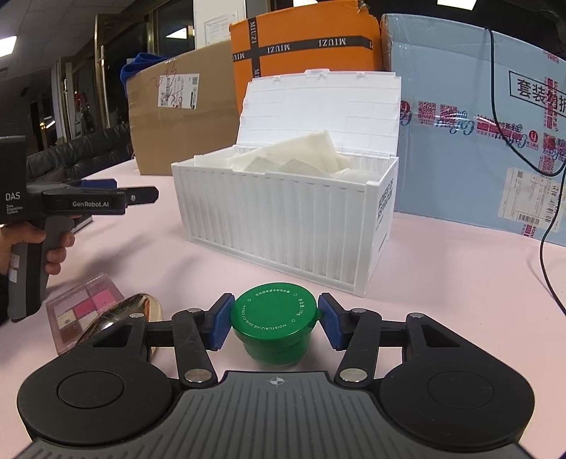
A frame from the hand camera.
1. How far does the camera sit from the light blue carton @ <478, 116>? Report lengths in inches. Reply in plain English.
9.3 inches, roughly.
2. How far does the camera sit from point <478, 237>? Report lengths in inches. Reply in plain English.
10.6 inches, roughly.
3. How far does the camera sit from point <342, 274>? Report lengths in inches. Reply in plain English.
8.2 inches, roughly.
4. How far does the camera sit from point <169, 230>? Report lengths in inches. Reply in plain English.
13.4 inches, roughly.
